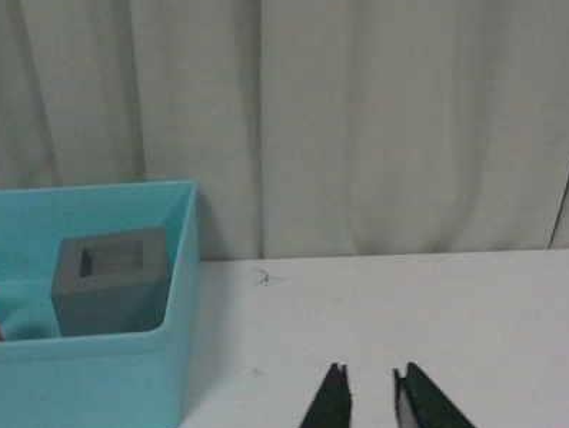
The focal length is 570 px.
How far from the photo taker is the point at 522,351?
0.481 meters

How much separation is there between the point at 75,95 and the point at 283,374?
308 millimetres

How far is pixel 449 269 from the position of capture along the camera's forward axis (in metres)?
0.594

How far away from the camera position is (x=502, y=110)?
528 millimetres

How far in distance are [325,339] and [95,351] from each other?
0.699ft

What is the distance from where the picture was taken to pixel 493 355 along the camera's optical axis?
0.478 m

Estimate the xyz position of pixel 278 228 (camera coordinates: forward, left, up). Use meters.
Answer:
(0.602, 0.006, -0.016)

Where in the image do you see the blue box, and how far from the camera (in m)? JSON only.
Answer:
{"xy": [19, 390], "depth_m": 0.371}

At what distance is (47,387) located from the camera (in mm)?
373

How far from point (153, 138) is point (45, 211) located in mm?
132

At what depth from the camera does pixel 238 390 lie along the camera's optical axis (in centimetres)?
45.1

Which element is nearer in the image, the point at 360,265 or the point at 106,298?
the point at 106,298

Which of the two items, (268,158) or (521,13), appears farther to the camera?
(268,158)

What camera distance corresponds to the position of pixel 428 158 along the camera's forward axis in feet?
1.860

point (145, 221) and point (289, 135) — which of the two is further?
point (145, 221)

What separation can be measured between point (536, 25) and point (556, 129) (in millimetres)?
104

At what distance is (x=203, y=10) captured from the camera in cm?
48.8

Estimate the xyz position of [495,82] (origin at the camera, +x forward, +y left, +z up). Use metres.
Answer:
(0.517, -0.192, 0.119)
